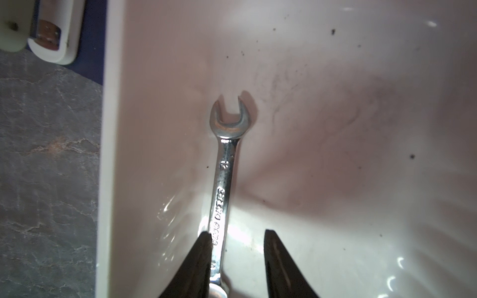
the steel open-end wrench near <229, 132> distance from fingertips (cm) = 6.2
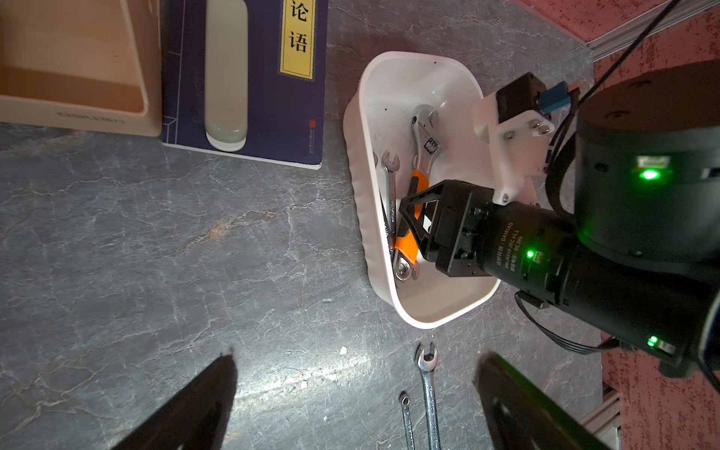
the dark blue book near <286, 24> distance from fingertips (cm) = 28.0
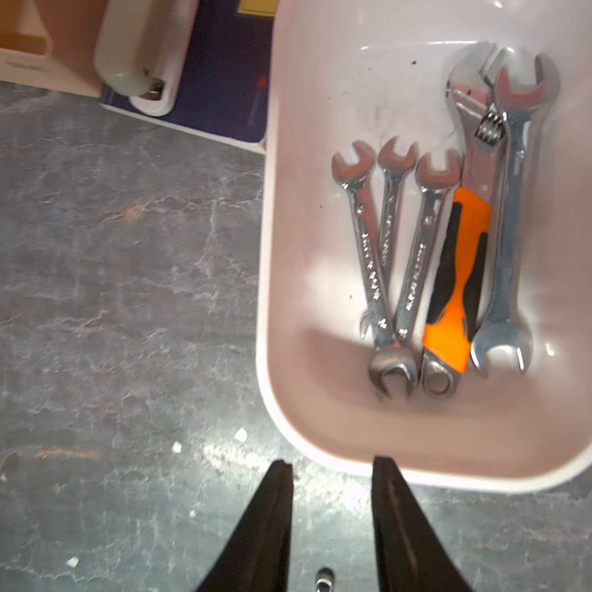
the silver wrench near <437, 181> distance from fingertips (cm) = 18.0
